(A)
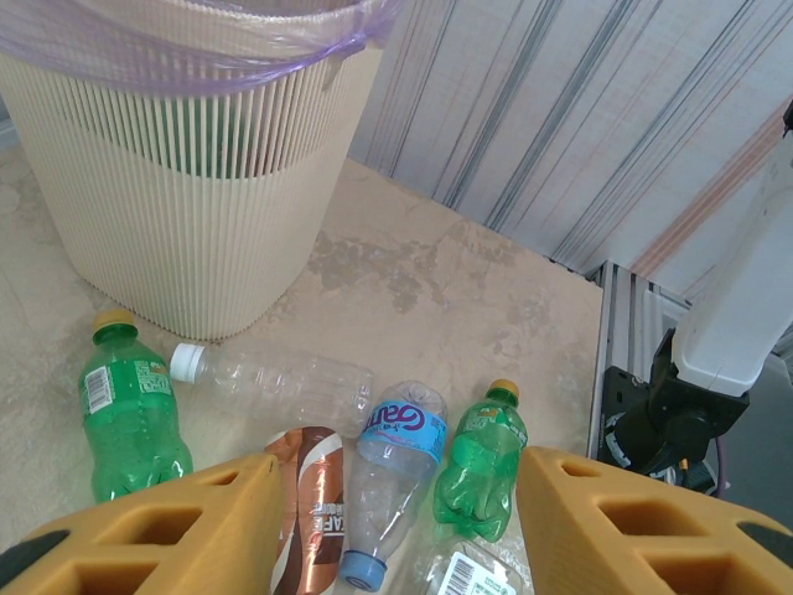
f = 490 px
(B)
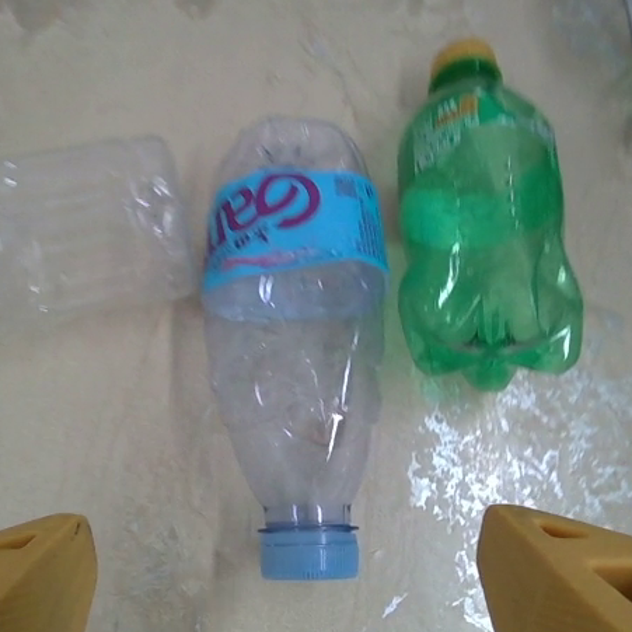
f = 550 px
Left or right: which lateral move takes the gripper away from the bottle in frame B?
Left
